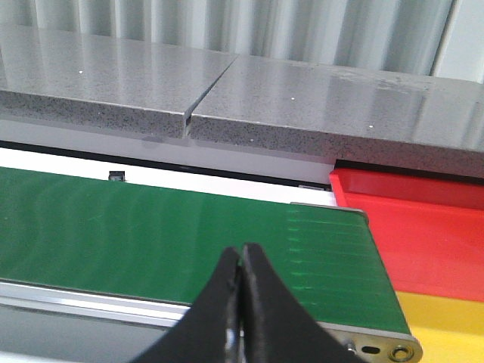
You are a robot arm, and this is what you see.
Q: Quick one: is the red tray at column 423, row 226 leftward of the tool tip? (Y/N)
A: N.
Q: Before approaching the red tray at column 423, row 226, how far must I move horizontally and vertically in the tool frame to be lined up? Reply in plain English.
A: Shift 236 mm right and 168 mm down.
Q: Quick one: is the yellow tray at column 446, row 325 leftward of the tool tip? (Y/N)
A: N.
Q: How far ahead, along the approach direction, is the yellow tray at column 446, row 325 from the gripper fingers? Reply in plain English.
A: 170 mm or so.
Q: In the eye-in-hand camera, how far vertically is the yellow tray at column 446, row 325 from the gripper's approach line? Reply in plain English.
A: Looks like 175 mm down.
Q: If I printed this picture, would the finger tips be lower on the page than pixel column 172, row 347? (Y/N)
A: N.
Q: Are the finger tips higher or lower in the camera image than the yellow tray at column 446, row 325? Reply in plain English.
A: In the camera image, the finger tips appear higher than the yellow tray at column 446, row 325.
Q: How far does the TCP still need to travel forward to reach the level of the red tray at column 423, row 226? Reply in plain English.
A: 341 mm more.
